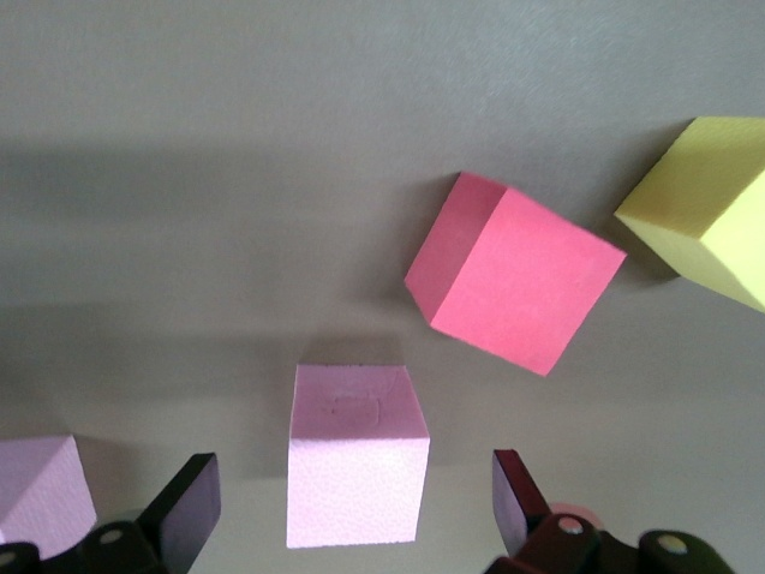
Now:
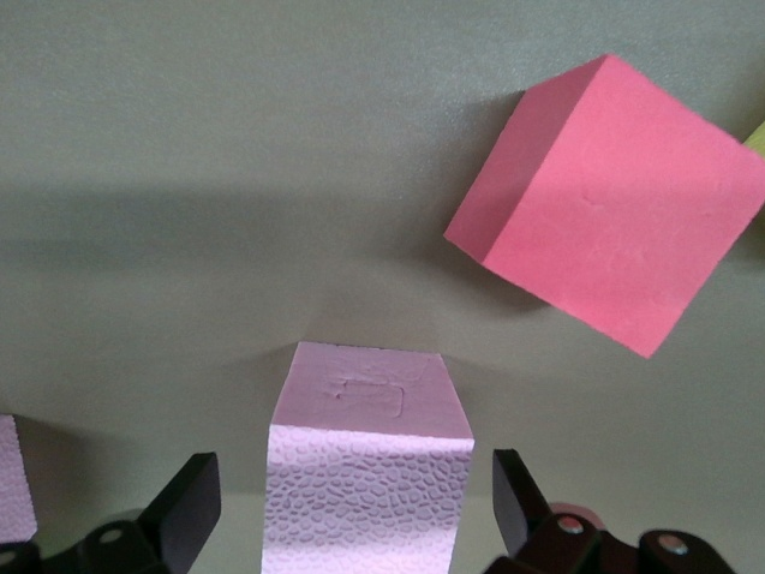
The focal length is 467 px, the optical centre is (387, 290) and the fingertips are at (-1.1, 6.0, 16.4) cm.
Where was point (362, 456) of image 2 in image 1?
[354, 454]
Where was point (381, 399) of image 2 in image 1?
[364, 410]
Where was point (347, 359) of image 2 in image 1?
[336, 378]
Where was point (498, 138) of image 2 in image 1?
[441, 211]
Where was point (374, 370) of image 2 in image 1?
[356, 386]
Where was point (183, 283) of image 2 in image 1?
[203, 328]
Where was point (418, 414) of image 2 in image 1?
[391, 421]
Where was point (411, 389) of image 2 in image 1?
[385, 400]
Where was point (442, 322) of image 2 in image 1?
[405, 342]
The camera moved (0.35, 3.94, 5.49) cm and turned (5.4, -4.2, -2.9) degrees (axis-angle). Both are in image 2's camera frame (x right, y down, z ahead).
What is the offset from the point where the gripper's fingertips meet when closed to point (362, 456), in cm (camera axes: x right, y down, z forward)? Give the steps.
Same point in image 1: (354, 454)
Lens distortion: small
Without the rotation = (354, 454) rotated by (-5.4, 4.2, 2.9) degrees = (378, 504)
Disparity in y = 504 − 456 = 48 px
Pixels from centre = 504 − 290 = 214 px
Depth = (focal length × move down − pixels from centre × move ahead) / disparity = (467 × 3.94 − 214 × 5.49) / 48 = (1839.98 − 1174.86) / 48 = 665.12 / 48 = 13.9 cm
Right of the camera = (x − centre x) × depth / focal length = (362 − 387) × 13.9 / 467 = -0.7 cm
Down from the camera = (y − centre y) × depth / focal length = (456 − 290) × 13.9 / 467 = 4.9 cm
Offset = (right, down, depth) − fingertips = (-0.7, 4.9, 13.9) − (-1.1, 6.0, 16.4) = (0.4, -1.1, -2.5) cm
If I closed now, would that point be between the fingertips? maybe
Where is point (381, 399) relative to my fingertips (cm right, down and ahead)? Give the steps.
Same point in image 1: (364, 410)
Lens distortion: small
Without the rotation = (364, 410) rotated by (-5.4, 4.2, 2.9) degrees = (391, 458)
Disparity in y = 458 − 399 = 59 px
Pixels from centre = 458 − 290 = 168 px
Depth = (focal length × move down − pixels from centre × move ahead) / disparity = (467 × 3.94 − 168 × 5.49) / 59 = (1839.98 − 922.32) / 59 = 917.66 / 59 = 15.6 cm
Right of the camera = (x − centre x) × depth / focal length = (381 − 387) × 15.6 / 467 = -0.2 cm
Down from the camera = (y − centre y) × depth / focal length = (399 − 290) × 15.6 / 467 = 3.6 cm
Offset = (right, down, depth) − fingertips = (-0.2, 3.6, 15.6) − (-1.1, 6.0, 16.4) = (0.9, -2.4, -0.8) cm
If I closed now, would that point be between the fingertips? no
